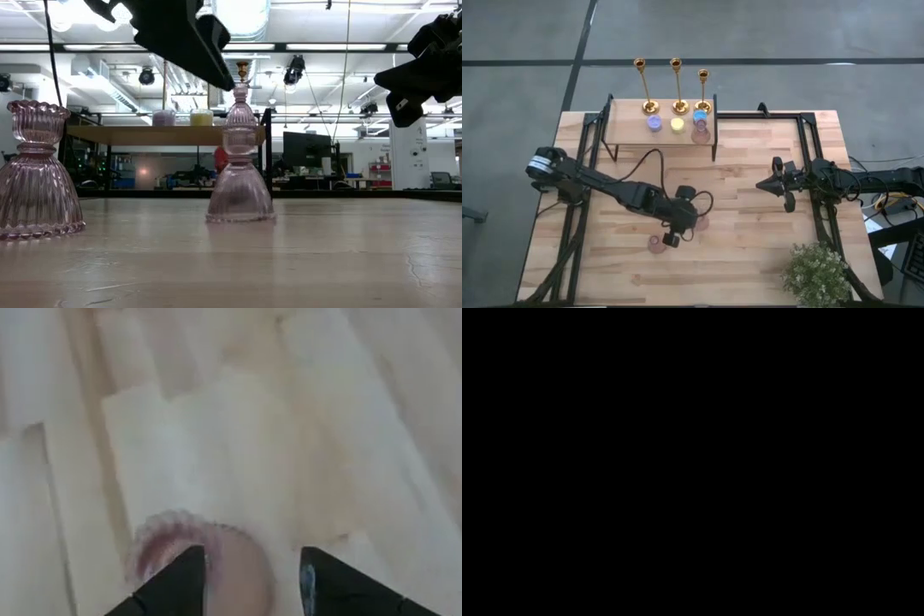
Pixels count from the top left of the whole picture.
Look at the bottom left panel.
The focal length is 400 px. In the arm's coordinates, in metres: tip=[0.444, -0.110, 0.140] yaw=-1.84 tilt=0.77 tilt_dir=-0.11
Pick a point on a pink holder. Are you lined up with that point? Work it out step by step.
Pink holder: at (233, 581)
Where the gripper would land if lowered vertically: (271, 615)
Gap right in the picture ~ -0.021 m
Gap up in the picture ~ 0.018 m
Picture right, in the arm's axes = (cos(yaw), sin(yaw)) = (cos(-1.84), sin(-1.84)) = (-0.266, -0.964)
Picture up, in the arm's axes = (-sin(yaw), cos(yaw)) = (0.964, -0.266)
Move = gap right * picture right + gap up * picture up = -0.021 * (-0.266, -0.964) + 0.018 * (0.964, -0.266) = (0.023, 0.015) m
Target = tip + move = (0.444, -0.110) + (0.023, 0.015) = (0.467, -0.095) m
Length of the move = sqrt(0.023**2 + 0.015**2) = 0.027 m
Lined up (within 0.02 m)? 0.027 >= 0.02, so no
